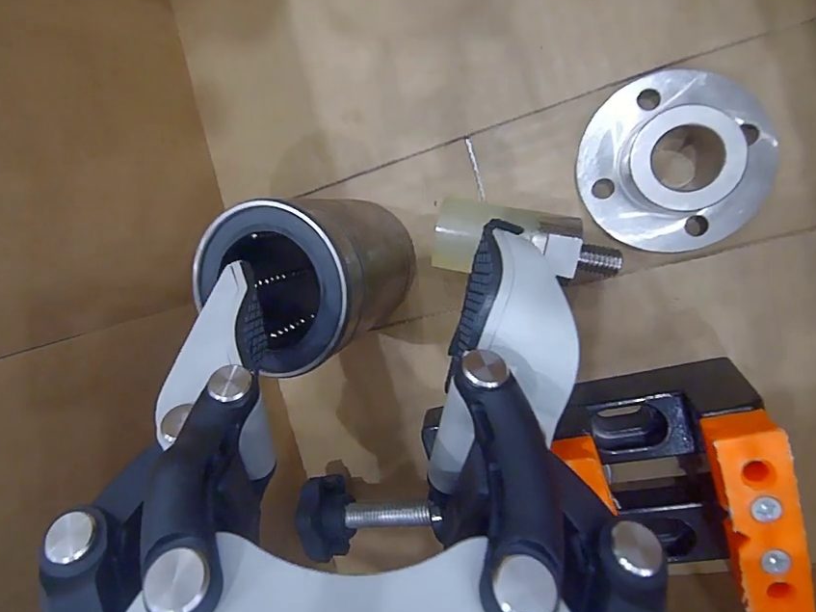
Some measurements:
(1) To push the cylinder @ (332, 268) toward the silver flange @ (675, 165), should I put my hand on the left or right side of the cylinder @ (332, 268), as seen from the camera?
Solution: Left
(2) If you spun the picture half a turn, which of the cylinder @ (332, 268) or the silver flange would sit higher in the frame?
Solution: The cylinder
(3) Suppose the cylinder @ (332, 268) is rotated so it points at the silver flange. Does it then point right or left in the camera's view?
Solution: Right
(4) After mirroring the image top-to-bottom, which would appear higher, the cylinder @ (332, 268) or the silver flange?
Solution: The cylinder
